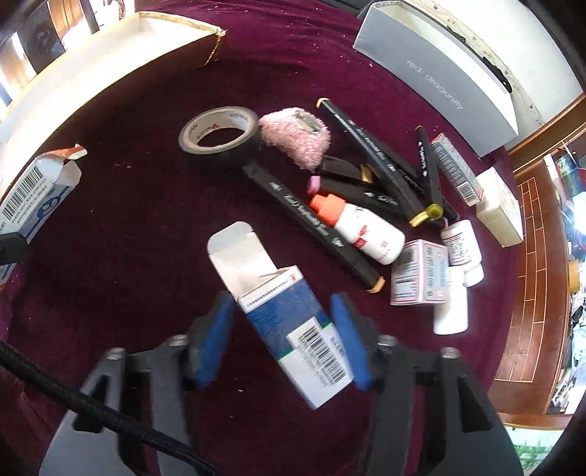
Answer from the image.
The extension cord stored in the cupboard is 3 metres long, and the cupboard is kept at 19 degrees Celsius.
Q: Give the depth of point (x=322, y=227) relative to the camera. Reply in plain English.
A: Estimated at 5.7 inches.
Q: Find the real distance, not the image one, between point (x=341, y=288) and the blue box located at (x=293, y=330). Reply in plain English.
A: Approximately 2.4 inches.
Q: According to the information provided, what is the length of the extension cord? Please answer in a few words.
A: 3 metres
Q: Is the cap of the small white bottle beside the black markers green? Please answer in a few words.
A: No, it is orange.
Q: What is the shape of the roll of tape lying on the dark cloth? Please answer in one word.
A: Round
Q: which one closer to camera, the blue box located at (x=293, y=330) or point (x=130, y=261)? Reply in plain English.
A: I'd say the blue box located at (x=293, y=330).
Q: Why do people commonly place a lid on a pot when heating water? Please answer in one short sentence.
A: A lid retains heat, so the water boils sooner.
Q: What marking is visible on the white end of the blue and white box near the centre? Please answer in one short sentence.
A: It bears a barcode made of black parallel lines.
